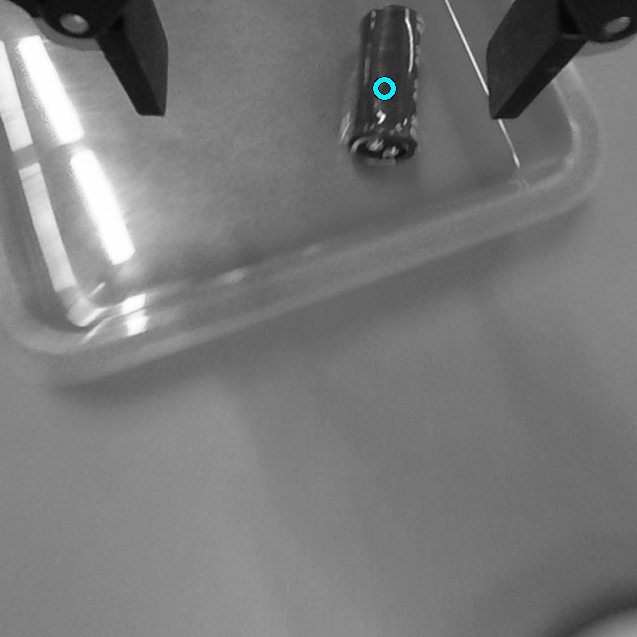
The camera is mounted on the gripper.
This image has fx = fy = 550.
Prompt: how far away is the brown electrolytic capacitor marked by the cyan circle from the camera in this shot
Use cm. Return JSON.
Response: {"result_cm": 23}

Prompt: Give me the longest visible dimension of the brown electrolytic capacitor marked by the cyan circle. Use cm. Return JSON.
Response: {"result_cm": 7}

